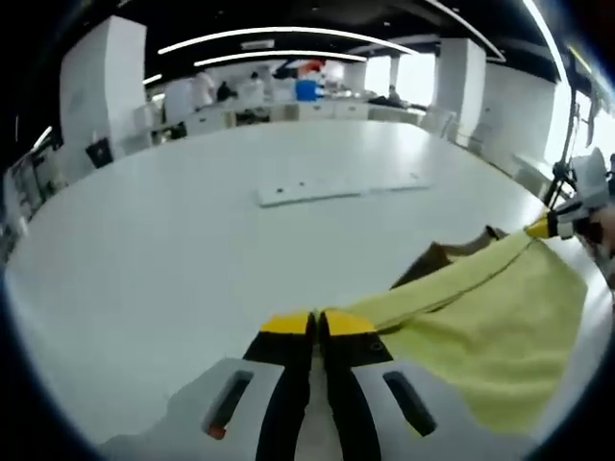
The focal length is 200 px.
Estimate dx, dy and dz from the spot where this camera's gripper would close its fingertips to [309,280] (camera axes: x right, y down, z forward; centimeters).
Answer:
(-0.2, -0.9, 3.0)

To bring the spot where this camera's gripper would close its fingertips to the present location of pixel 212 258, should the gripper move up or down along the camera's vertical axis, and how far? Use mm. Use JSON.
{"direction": "up", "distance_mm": 21}

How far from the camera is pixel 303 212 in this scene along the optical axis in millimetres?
228

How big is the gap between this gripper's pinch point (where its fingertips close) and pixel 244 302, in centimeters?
5.1

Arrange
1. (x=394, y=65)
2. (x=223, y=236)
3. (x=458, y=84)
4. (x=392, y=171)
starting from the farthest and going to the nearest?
1. (x=394, y=65)
2. (x=458, y=84)
3. (x=392, y=171)
4. (x=223, y=236)

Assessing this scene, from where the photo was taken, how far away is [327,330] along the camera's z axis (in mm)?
94

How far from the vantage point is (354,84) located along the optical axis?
15.763ft

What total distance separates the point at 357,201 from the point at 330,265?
112 mm

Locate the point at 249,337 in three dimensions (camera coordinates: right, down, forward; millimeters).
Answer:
(-43, 72, 115)

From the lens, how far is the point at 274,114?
142.95 inches

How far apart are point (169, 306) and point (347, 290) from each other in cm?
14.4

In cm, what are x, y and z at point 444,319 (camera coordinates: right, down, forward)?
(9.0, 6.5, 11.2)

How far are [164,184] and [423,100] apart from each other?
17.435ft

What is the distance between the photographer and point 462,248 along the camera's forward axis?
17.7 cm

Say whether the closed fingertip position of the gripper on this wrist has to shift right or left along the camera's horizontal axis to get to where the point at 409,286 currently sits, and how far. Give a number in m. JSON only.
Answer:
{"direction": "right", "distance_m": 0.072}

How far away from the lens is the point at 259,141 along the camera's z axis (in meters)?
0.480

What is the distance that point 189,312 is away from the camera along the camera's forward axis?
12.4 centimetres

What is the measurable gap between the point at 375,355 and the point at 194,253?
179mm

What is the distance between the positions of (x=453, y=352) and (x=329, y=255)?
129 mm

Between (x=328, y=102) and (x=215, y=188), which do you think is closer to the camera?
(x=215, y=188)

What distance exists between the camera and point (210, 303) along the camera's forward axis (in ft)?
0.438

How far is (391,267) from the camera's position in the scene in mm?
164

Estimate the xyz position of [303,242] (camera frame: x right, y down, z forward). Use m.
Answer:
(-0.011, 0.014, 0.189)

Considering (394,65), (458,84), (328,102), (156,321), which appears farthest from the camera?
(394,65)

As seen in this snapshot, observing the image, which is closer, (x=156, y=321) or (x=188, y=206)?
(x=156, y=321)

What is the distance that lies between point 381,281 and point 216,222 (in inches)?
7.17

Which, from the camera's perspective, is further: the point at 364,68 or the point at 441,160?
the point at 364,68
